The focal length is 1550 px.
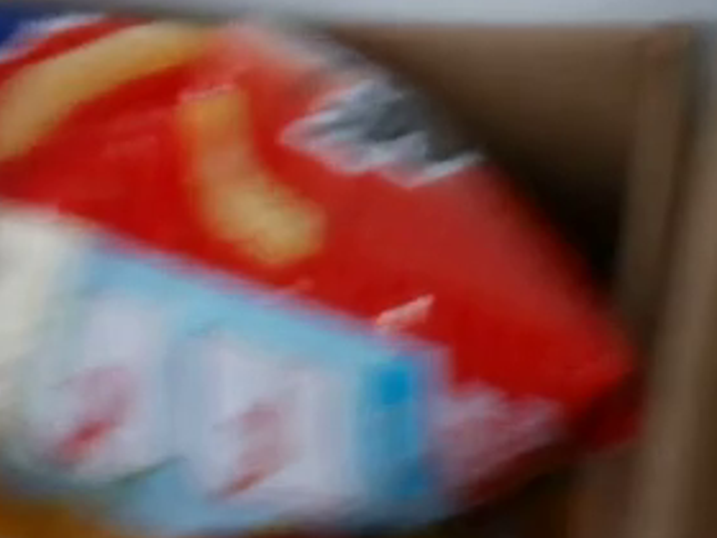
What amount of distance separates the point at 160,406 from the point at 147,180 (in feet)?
0.126

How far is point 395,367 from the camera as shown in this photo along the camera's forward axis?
0.254 meters

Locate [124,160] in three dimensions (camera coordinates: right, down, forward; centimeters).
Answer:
(-4.0, -1.9, 26.9)

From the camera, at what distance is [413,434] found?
254 mm

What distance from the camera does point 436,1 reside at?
1.077 feet

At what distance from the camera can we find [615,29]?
316 mm

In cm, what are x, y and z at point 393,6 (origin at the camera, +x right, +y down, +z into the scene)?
(0.7, -5.6, 33.1)

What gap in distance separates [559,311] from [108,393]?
0.075m

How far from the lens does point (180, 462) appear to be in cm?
25.9

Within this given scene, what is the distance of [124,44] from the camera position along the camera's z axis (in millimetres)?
283

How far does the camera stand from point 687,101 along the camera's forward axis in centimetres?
30.9

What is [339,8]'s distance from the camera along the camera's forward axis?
0.333m

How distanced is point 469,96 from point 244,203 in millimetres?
77

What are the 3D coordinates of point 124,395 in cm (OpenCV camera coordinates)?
(-3.8, 2.1, 25.9)

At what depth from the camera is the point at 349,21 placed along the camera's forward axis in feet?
1.075
